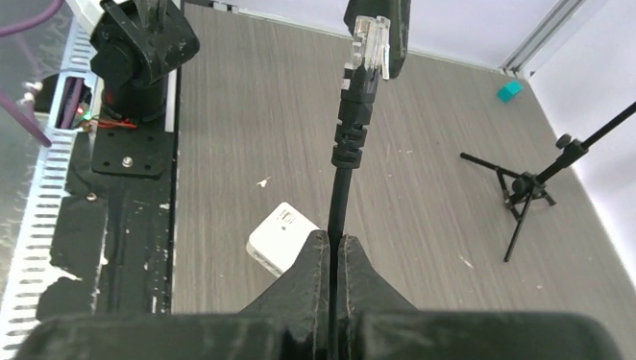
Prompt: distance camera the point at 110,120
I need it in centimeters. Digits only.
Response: 48.1

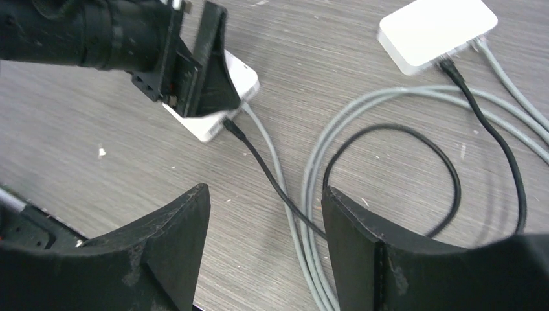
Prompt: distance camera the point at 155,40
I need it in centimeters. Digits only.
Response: 22.7

